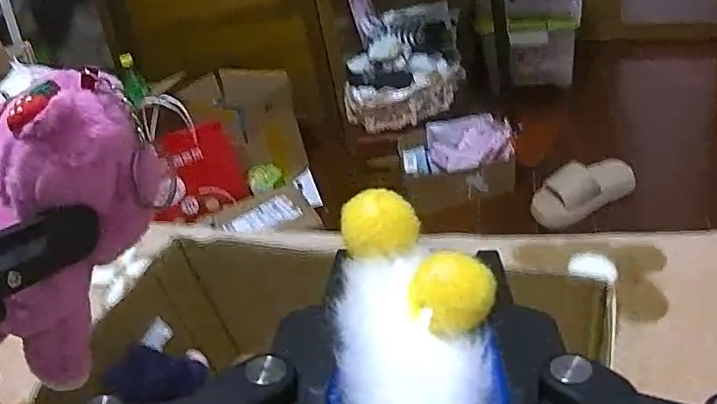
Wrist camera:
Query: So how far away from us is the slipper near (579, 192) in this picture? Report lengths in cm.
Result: About 103.9cm.
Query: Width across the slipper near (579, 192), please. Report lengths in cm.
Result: About 11.5cm.
